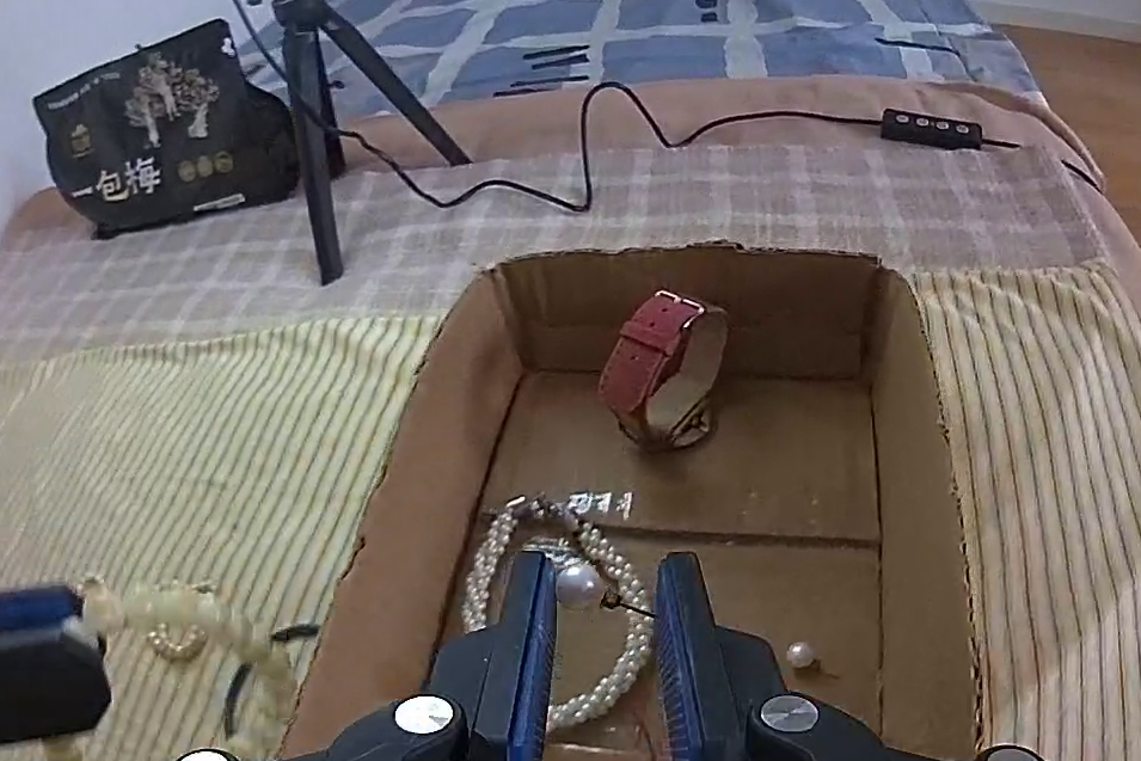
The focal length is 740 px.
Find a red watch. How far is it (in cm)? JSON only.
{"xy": [663, 369], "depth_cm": 25.6}
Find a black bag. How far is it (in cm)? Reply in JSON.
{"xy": [158, 137], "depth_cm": 47.1}
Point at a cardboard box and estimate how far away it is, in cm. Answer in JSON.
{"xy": [815, 509], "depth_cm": 25.8}
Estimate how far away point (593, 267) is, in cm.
29.1
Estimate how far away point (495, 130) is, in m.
0.511
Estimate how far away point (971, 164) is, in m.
0.402
